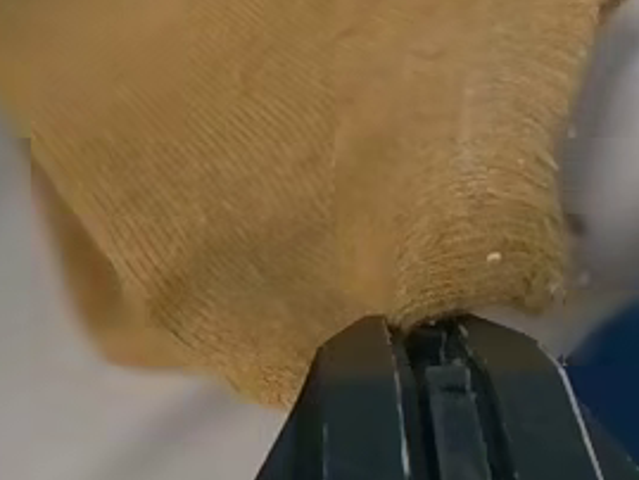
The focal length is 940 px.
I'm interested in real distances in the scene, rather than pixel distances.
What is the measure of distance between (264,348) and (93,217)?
0.117ft

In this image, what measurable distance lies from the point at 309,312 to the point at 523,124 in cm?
3.2

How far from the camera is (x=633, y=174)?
6.02 inches

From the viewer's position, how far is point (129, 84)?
149 mm

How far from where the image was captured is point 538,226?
9.9cm

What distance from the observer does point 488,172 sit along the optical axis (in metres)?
0.099

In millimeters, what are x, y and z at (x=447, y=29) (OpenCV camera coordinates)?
(17, -28, 124)

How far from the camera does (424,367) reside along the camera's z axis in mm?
78

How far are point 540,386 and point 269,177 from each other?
0.060 meters

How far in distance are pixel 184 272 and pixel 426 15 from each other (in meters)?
0.048

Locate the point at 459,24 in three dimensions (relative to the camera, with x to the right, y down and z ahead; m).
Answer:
(0.018, -0.028, 0.123)

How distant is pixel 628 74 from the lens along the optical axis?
16.2cm

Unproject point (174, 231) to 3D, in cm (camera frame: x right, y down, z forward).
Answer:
(-1.9, -0.1, 12.5)

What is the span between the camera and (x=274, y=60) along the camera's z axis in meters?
0.138

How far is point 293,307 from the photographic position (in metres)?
0.112

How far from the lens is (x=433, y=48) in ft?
0.401

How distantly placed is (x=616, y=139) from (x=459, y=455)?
103 millimetres
